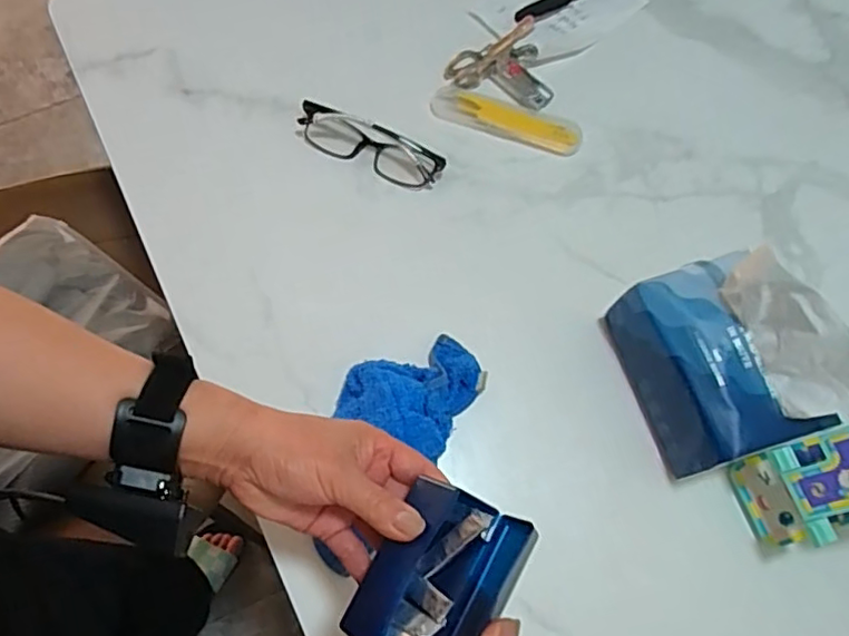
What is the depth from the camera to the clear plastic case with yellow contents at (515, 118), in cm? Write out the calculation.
Edges: (432, 97), (580, 145)
Actual size across the view ≈ 13.9 cm
Size in pixels = sqrt((580 - 432)^2 + (145 - 97)^2) = 156 px
Focal length ≈ 650 px
Distance from the camera = focal length * actual size / size in pixels = 650 * 13.9 / 156 = 57.9 cm
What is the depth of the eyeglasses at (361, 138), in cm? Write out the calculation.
Edges: (299, 117), (439, 178)
Actual size across the view ≈ 13.5 cm
Size in pixels = sqrt((439 - 299)^2 + (178 - 117)^2) = 153 px
Distance from the camera = focal length * actual size / size in pixels = 650 * 13.5 / 153 = 57.4 cm
